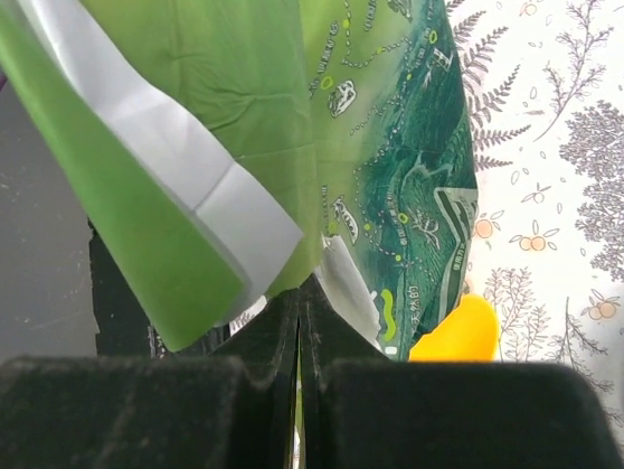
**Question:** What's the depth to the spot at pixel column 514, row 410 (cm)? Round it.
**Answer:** The camera is 3 cm from the spot at pixel column 514, row 410.

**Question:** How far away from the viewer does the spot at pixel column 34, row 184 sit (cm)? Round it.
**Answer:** Estimated at 39 cm.

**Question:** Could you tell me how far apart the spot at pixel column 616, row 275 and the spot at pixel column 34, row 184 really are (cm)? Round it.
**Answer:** About 47 cm.

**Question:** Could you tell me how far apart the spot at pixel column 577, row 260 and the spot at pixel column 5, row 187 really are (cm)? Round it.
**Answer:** 48 cm

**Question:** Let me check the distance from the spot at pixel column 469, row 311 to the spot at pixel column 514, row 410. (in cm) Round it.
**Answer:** It's about 27 cm.

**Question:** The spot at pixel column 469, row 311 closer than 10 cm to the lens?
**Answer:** No

